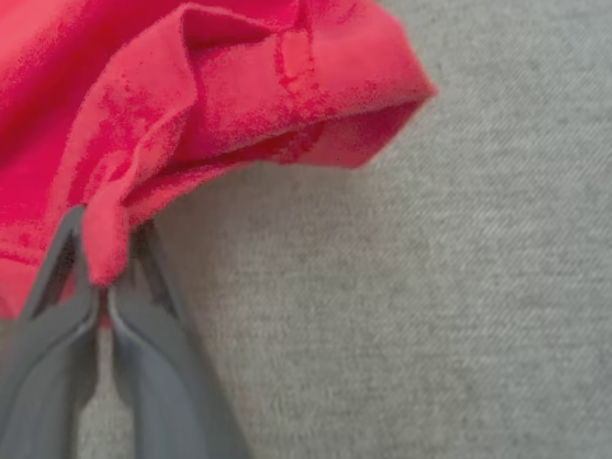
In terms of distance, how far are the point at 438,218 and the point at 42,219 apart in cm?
8.4

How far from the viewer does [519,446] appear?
0.123m

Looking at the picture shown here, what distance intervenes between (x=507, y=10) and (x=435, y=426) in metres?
0.115

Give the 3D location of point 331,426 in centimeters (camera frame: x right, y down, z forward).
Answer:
(0.4, 3.7, 12.4)

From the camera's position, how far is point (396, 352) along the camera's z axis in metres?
0.131

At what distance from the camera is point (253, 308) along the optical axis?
135 mm

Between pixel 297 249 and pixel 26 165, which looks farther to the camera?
pixel 297 249

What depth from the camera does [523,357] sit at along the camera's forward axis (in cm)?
13.1

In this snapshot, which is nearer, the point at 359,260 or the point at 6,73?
the point at 6,73

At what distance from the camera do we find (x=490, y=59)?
17.3 cm

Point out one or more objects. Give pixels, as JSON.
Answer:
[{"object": "red hem", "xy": [278, 68]}]

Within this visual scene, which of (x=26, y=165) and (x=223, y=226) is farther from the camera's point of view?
(x=223, y=226)

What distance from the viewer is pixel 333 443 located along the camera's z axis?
12.2 centimetres

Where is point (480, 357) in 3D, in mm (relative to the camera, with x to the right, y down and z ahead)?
(31, 24, 131)

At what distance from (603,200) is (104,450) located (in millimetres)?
114

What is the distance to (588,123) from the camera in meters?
0.160

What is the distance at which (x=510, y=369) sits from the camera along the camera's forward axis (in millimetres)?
130

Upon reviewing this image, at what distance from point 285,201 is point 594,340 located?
0.064m
